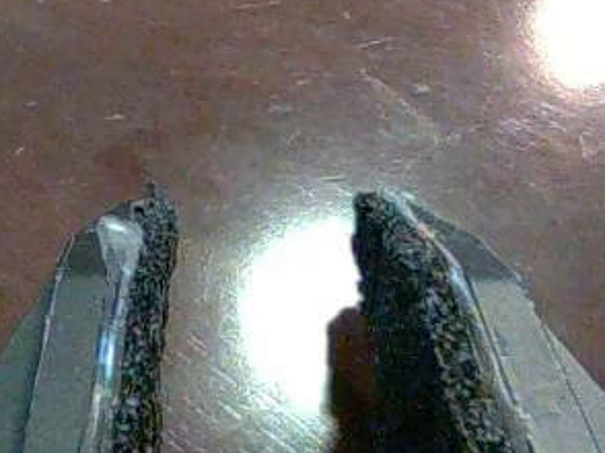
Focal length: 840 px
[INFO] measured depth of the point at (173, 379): 108mm
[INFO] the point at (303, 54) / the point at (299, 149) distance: 25mm
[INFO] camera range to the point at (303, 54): 154mm
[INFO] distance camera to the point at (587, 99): 148mm
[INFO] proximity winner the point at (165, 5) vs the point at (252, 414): The point at (252, 414)
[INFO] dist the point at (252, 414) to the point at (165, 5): 90mm
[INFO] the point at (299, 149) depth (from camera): 138mm
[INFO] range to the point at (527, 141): 141mm
